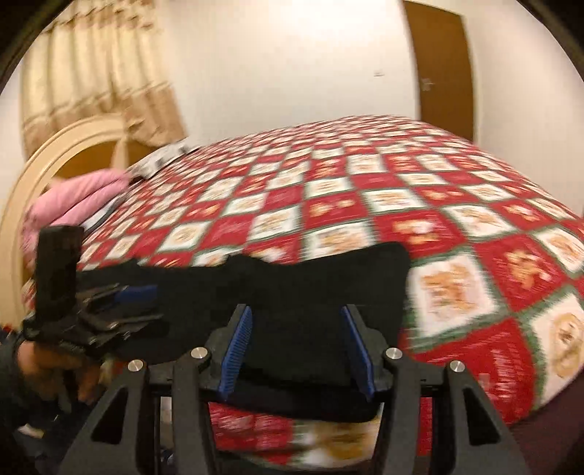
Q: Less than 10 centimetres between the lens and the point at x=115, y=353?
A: no
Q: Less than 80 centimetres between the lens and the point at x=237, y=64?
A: no
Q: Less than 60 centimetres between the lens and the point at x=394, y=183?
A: yes
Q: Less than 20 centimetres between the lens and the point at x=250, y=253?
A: no
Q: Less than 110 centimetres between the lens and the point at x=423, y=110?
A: no
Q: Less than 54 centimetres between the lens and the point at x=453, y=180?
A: yes
